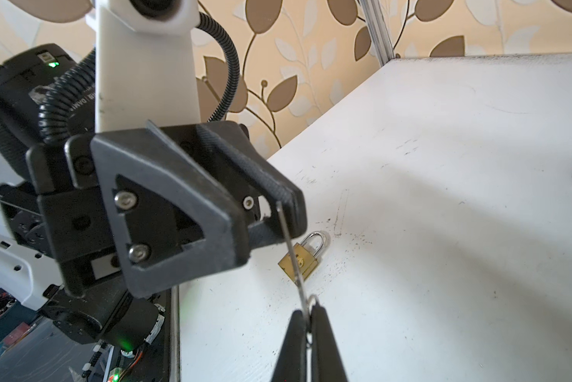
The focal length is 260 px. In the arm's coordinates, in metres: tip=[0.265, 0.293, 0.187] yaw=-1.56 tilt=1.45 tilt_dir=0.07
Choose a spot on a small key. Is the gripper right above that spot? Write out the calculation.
Small key: at (286, 231)
Spot straight below the gripper: (305, 322)
Gap right in the picture: about 0.007 m (as if seen from straight overhead; perspective puts the point's pixel left of the landing spot)
Gap up in the picture: about 0.013 m
Picture right, in the arm's axes = (cos(yaw), sin(yaw)) = (cos(-1.56), sin(-1.56)) = (0.011, -1.000)
Picture up, in the arm's axes = (-sin(yaw), cos(yaw)) = (1.000, 0.011)
Move = gap right * picture right + gap up * picture up = 0.007 * (0.011, -1.000) + 0.013 * (1.000, 0.011) = (0.013, -0.007) m
New position = tip + move = (0.265, 0.293) + (0.013, -0.007) = (0.278, 0.286) m
Length of the move = sqrt(0.013^2 + (-0.007)^2) = 0.015 m
Lined up (within 0.02 m)? 0.015 < 0.02, so yes
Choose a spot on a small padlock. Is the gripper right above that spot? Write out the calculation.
Small padlock: at (309, 262)
Spot straight below the gripper: (305, 322)
Gap right in the picture: about -0.076 m
Gap up in the picture: about 0.170 m
Picture right, in the arm's axes = (cos(yaw), sin(yaw)) = (cos(-1.56), sin(-1.56)) = (0.011, -1.000)
Picture up, in the arm's axes = (-sin(yaw), cos(yaw)) = (1.000, 0.011)
Move = gap right * picture right + gap up * picture up = -0.076 * (0.011, -1.000) + 0.170 * (1.000, 0.011) = (0.169, 0.078) m
New position = tip + move = (0.265, 0.293) + (0.169, 0.078) = (0.434, 0.371) m
Length of the move = sqrt(0.169^2 + 0.078^2) = 0.186 m
Lined up (within 0.02 m)? 0.186 >= 0.02, so no
